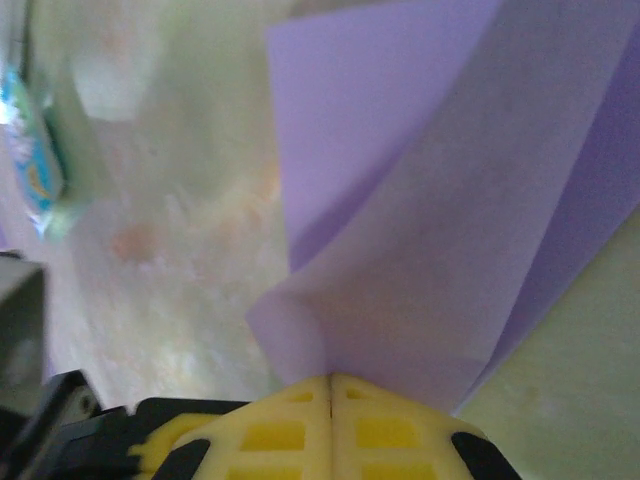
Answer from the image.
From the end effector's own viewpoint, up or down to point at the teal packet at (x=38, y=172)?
Up
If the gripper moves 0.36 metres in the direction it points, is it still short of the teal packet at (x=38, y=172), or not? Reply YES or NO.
NO
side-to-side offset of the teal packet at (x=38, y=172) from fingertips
0.172 metres to the left
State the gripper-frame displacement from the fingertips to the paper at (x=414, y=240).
0.017 metres to the right, 0.038 metres up, 0.004 metres forward
